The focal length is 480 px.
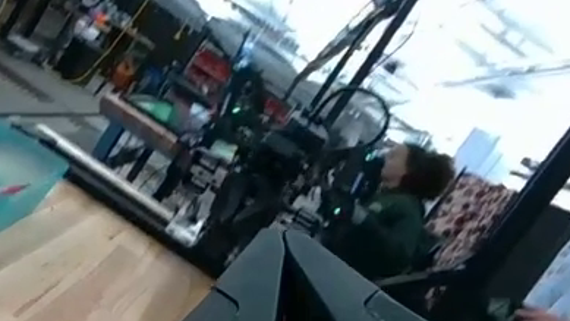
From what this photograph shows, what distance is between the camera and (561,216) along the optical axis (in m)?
3.558

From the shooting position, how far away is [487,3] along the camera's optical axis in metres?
3.971

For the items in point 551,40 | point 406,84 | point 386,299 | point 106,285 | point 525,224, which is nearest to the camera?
point 386,299

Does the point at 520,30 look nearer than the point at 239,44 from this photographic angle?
Yes

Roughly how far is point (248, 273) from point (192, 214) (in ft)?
2.720

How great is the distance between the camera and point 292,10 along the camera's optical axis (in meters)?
4.628

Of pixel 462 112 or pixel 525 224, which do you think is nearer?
pixel 525 224

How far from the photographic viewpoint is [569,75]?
4.206 meters

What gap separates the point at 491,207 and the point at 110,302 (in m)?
4.187

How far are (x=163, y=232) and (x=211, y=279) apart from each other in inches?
4.13

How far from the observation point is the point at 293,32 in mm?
4650

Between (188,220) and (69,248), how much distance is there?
1.065 ft

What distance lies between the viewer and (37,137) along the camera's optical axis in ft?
2.456

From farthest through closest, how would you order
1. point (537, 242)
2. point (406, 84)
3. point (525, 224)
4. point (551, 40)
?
1. point (406, 84)
2. point (551, 40)
3. point (537, 242)
4. point (525, 224)

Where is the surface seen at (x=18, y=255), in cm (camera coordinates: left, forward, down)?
(26.9, 45.3, 9.6)

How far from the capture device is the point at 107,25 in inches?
182.78

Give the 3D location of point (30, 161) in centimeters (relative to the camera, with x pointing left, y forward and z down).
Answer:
(33.1, 58.7, 0.2)

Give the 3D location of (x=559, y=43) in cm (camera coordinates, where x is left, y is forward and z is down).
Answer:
(-216.9, 397.2, -93.0)

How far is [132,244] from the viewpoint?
654 millimetres

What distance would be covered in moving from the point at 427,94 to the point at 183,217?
4126 mm

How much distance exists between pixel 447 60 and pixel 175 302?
14.668ft

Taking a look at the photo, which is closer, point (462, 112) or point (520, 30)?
point (520, 30)

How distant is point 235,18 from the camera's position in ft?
15.248
